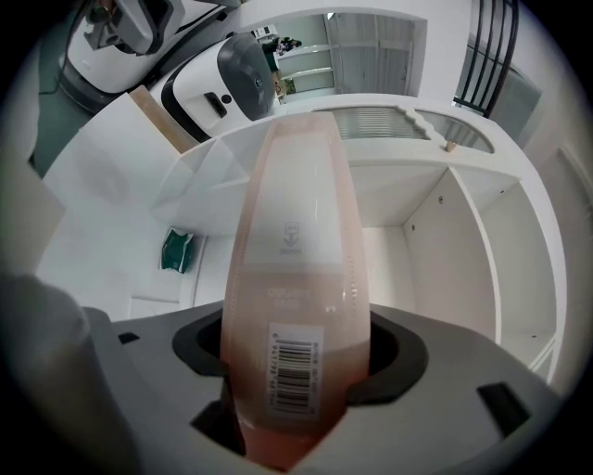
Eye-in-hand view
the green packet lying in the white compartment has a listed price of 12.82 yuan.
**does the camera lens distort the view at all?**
yes, it's a fisheye-style view with curved lines and dark corners.

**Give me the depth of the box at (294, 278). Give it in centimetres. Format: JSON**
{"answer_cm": 8.1}

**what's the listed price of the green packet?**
12.82 yuan

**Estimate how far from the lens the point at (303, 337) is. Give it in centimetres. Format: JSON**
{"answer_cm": 6.9}

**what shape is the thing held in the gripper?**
it's long and roughly rectangular, looking narrower toward the far end.

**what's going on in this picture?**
a gripper is holding a pinkish, see-through package with a barcode above some white shelving, with white and grey machines in the background.

